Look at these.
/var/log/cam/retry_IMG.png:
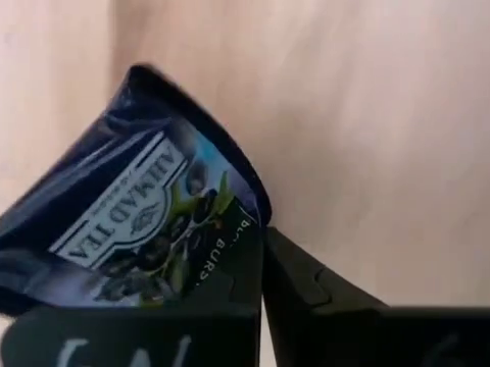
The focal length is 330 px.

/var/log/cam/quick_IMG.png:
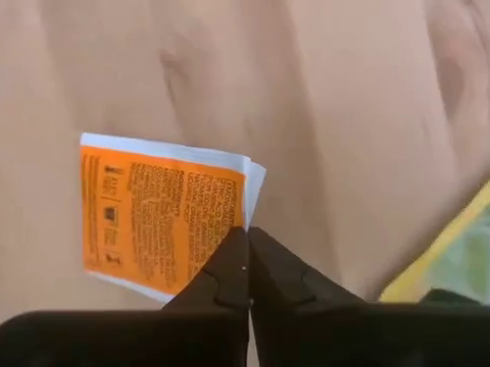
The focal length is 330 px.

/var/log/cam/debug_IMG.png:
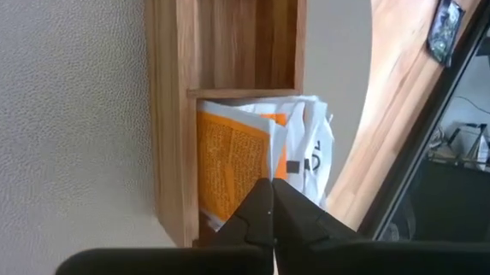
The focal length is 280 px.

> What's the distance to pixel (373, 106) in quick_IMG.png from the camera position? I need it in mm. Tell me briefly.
The depth is 118 mm.
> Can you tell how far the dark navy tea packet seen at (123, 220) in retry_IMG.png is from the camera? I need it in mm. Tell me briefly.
It's about 72 mm away.
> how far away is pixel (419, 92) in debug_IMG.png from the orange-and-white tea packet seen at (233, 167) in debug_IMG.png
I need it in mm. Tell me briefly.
About 325 mm apart.
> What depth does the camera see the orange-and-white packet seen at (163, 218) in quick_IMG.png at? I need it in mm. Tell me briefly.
It's about 129 mm away.
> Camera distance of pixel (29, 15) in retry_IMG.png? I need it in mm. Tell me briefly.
92 mm from the camera.
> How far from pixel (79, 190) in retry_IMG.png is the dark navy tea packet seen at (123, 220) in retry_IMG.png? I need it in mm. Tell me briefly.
Approximately 12 mm.
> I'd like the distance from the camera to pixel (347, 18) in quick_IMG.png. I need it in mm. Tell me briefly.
That's 116 mm.
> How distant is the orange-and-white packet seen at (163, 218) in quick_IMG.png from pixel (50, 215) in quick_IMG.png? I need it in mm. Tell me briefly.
They're about 56 mm apart.
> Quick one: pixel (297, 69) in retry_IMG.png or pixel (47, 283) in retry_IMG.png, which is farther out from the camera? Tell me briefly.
That would be pixel (297, 69) in retry_IMG.png.
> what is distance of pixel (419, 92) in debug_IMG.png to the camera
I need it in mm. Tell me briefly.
Maybe 349 mm.
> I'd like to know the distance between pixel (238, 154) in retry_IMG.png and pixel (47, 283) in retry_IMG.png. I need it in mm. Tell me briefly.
Close to 56 mm.
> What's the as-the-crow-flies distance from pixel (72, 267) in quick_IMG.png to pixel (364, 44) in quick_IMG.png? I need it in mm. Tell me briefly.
The distance is about 148 mm.
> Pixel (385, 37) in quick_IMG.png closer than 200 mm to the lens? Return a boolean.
True
